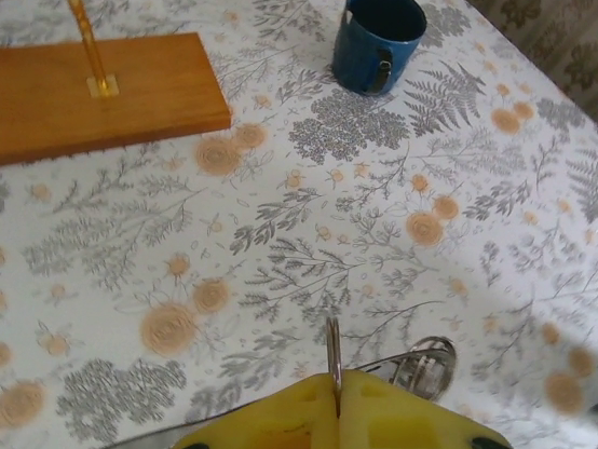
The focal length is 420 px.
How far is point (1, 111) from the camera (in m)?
0.36
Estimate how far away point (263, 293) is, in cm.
36.4
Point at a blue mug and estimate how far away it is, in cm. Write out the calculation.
Position in the image: (384, 22)
Edges: (339, 30), (413, 49)
Apparent span = √((413 - 339)² + (49 - 30)²) = 76 px
Actual span ≈ 8.1 cm
Distance = focal length × actual span / apparent span = 420 × 8.1 / 76 = 44.8 cm
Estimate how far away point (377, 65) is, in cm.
43.8
